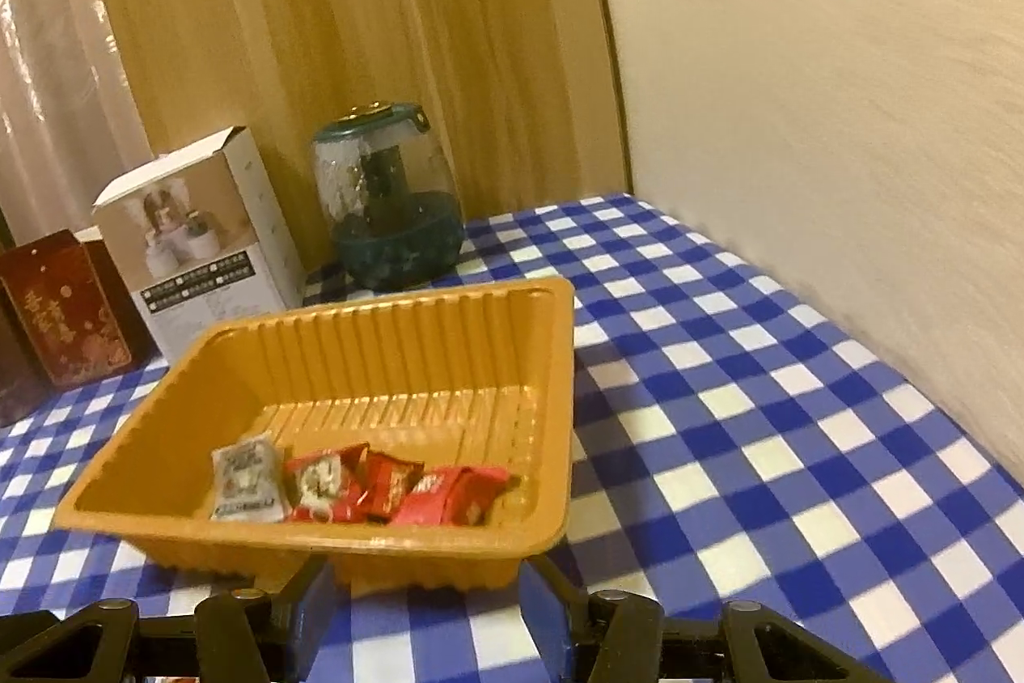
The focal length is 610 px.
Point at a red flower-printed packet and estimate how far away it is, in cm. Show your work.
Pixel: (327, 489)
Endpoints: (293, 482), (360, 482)
Size in the image = 360 - 293 = 67 px
True size ≈ 3.8 cm
Distance = focal length · true size / size in the image = 610 · 3.8 / 67 = 34.6 cm
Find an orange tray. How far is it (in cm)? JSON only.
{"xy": [453, 376], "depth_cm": 40.6}
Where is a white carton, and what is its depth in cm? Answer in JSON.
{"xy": [196, 237], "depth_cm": 47.9}
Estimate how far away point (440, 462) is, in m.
0.360
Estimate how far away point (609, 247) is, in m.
0.543
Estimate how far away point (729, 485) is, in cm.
28.7
